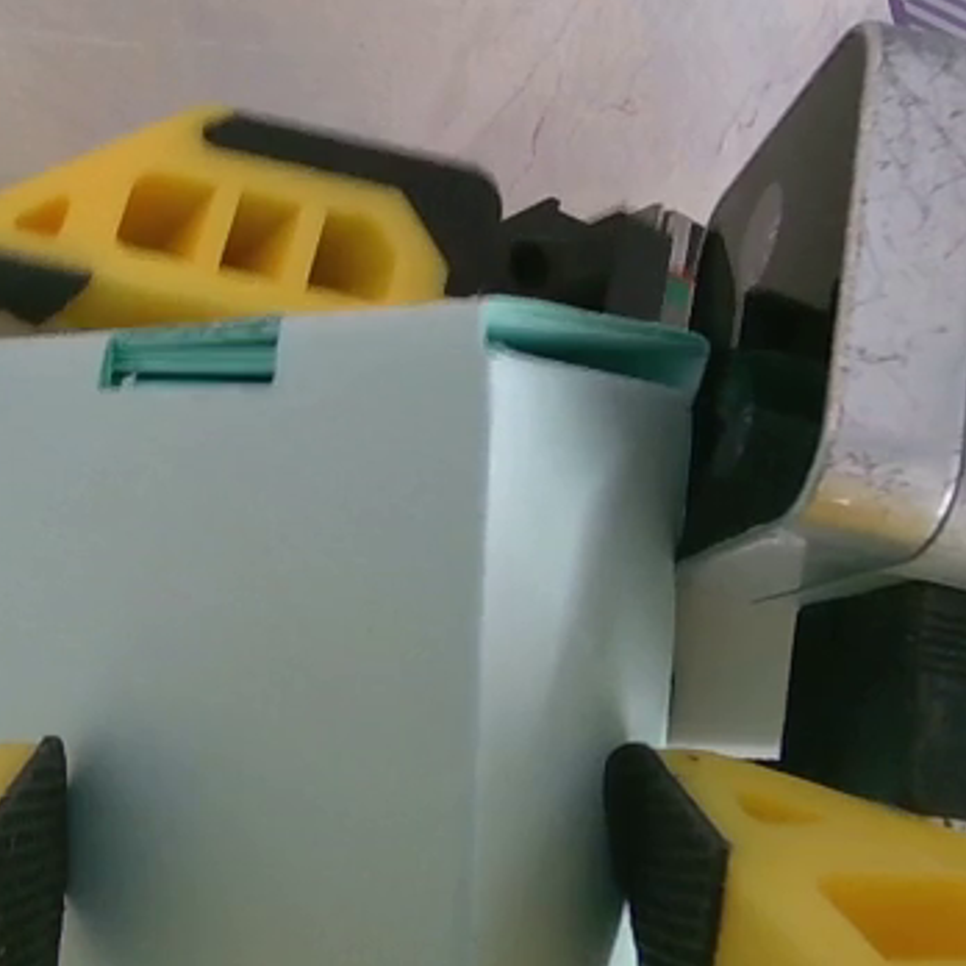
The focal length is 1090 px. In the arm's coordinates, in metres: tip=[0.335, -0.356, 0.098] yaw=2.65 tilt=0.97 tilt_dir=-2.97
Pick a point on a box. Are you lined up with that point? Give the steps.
Box: at (245, 645)
Spot straight below the gripper: (348, 810)
Error right in the image ≈ -0.015 m
Error up in the image ≈ 0.016 m
Image right, in the arm's axes = (cos(yaw), sin(yaw)) = (cos(2.65), sin(2.65)) = (-0.882, 0.472)
Image up, in the arm's axes = (-sin(yaw), cos(yaw)) = (-0.472, -0.882)
Move = error right * image right + error up * image up = -0.015 * (-0.882, 0.472) + 0.016 * (-0.472, -0.882) = (0.006, -0.021) m
Target = tip + move = (0.335, -0.356) + (0.006, -0.021) = (0.341, -0.377) m
Distance to move = sqrt(0.006^2 + (-0.021)^2) = 0.022 m
Lined up (within 0.02 m)? 0.022 >= 0.02, so no
